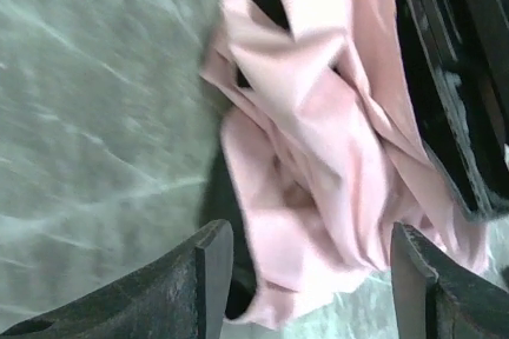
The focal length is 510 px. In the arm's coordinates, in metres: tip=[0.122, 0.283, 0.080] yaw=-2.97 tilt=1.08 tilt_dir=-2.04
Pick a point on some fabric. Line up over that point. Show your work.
Fabric: pixel (334, 172)
Where the gripper would land: (174, 206)
Offset right in the picture ≈ 0.032 m
Offset up in the picture ≈ 0.015 m
Picture right, in the arm's axes = (cos(yaw), sin(yaw)) = (cos(-2.97), sin(-2.97)) = (-0.985, -0.171)
Picture up, in the arm's axes = (-sin(yaw), cos(yaw)) = (0.171, -0.985)
Move = offset right × picture right + offset up × picture up = 0.032 × (-0.985, -0.171) + 0.015 × (0.171, -0.985) = (-0.029, -0.020) m
New position = tip + move = (0.122, 0.283) + (-0.029, -0.020) = (0.093, 0.263) m
Distance to move = √((-0.029)² + (-0.020)²) = 0.035 m
Lined up before moving (within 0.02 m)? 0.035 ≥ 0.02, so no
